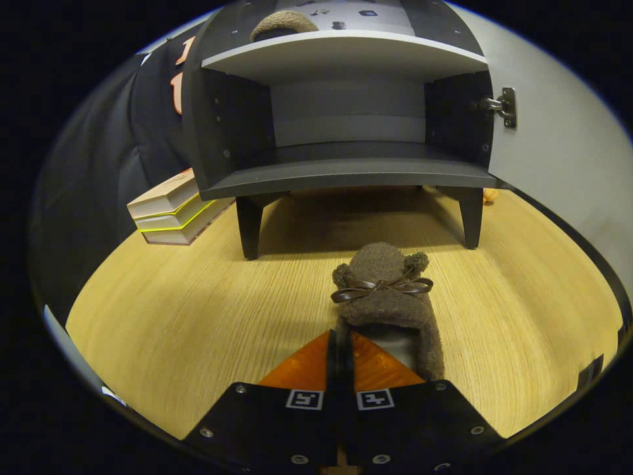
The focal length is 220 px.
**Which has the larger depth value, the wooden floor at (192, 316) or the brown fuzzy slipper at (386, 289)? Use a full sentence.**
For the wooden floor at (192, 316) versus the brown fuzzy slipper at (386, 289), the deeper object is the wooden floor.

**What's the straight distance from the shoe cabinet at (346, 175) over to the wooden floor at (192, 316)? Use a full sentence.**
From the shoe cabinet at (346, 175) to the wooden floor at (192, 316) it is 23.7cm.

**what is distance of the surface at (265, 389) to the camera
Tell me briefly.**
Measured from the camera, the surface at (265, 389) is 6.6cm away.

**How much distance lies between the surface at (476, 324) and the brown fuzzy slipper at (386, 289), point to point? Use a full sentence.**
A string stretched from the surface at (476, 324) to the brown fuzzy slipper at (386, 289) would measure 10.9cm.

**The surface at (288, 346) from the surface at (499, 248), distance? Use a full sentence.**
Going straight from the surface at (288, 346) to the surface at (499, 248) covers 29.9cm.

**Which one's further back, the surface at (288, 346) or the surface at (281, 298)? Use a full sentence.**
Of the surface at (288, 346) and the surface at (281, 298), the one with the larger depth is the surface at (281, 298).

